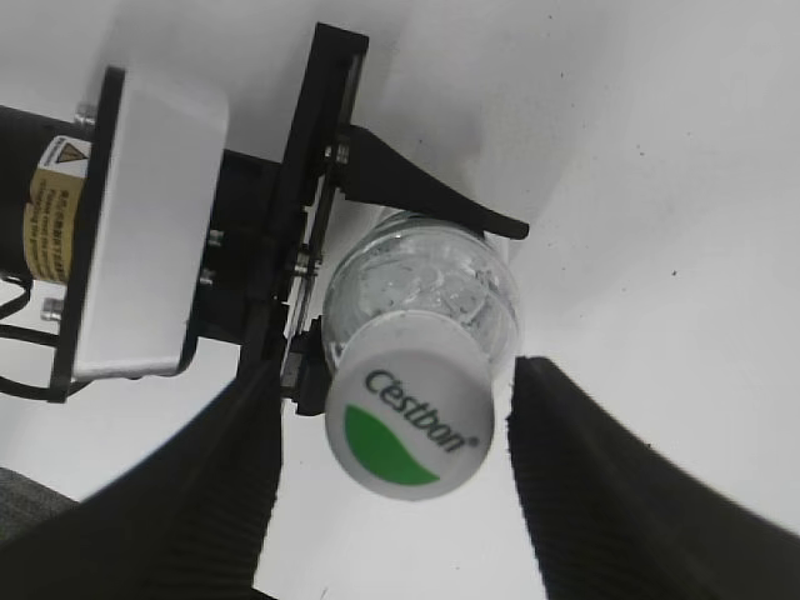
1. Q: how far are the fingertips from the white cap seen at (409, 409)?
Around 0.3 cm
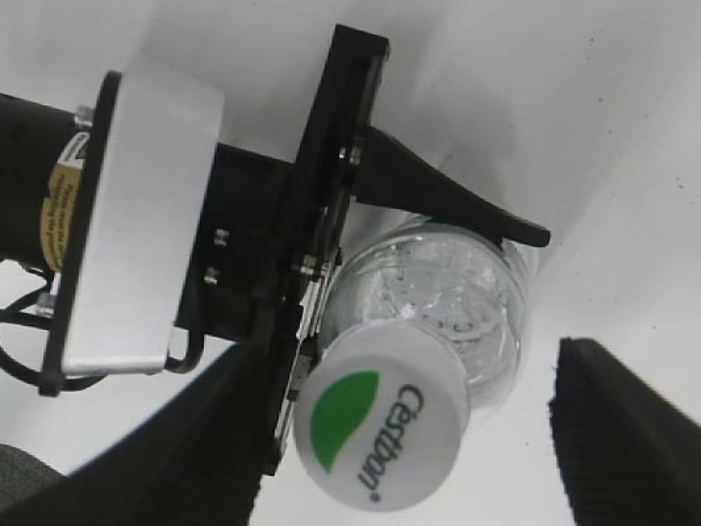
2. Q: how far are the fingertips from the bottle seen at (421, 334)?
Around 1.9 cm
